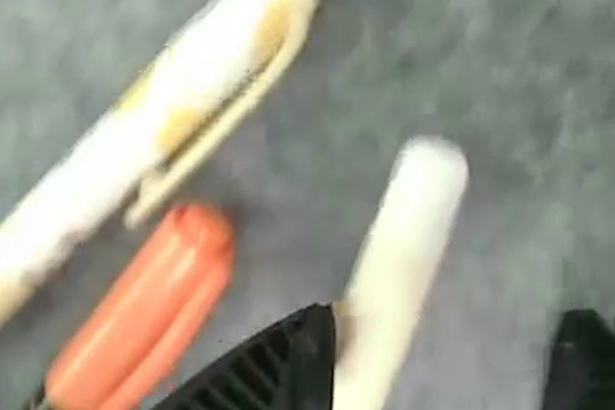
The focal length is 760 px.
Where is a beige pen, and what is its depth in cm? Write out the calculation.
Location: (221, 63)
Endpoints: (70, 154), (139, 220)
Size in the image = √((139 - 70)² + (220 - 154)²) = 95 px
Physical size ≈ 1.6 cm
Distance from the camera = focal length · physical size / size in the image = 760 · 1.6 / 95 = 12.8 cm
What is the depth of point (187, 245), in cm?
12.6
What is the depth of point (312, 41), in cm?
12.2
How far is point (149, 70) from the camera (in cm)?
12.4
